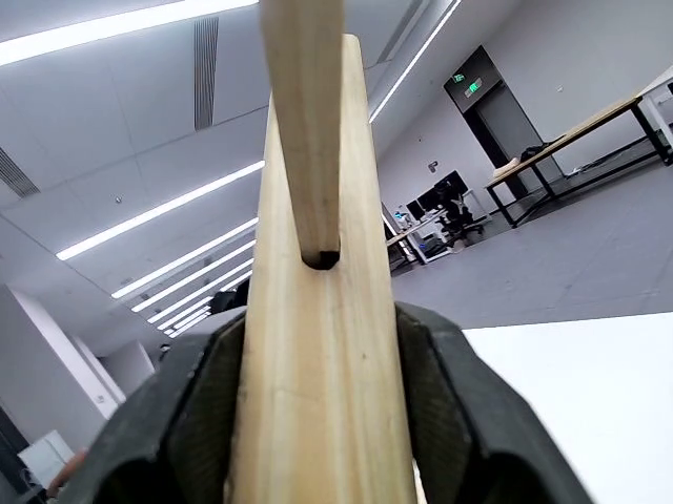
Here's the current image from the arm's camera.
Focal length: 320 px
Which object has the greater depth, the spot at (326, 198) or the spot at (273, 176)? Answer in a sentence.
When the spot at (326, 198) and the spot at (273, 176) are compared by camera distance, the farther is the spot at (273, 176).
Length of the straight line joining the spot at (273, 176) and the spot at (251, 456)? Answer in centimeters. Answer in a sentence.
The spot at (273, 176) and the spot at (251, 456) sit about 8.2 centimetres from each other.
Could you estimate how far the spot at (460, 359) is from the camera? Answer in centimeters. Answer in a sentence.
Seen from the camera, the spot at (460, 359) lies at a depth of 6.3 centimetres.
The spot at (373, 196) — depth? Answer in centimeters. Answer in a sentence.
From where the picture was taken, the spot at (373, 196) is about 10.3 centimetres away.
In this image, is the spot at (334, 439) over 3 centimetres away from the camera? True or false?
true
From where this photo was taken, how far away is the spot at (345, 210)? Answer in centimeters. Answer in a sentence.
The spot at (345, 210) has a depth from the camera of 9.7 centimetres.
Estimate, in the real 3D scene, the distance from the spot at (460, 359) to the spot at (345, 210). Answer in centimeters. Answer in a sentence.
The spot at (460, 359) and the spot at (345, 210) are 5.5 centimetres apart.
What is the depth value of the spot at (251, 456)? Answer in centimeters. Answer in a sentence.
Seen from the camera, the spot at (251, 456) lies at a depth of 7.1 centimetres.
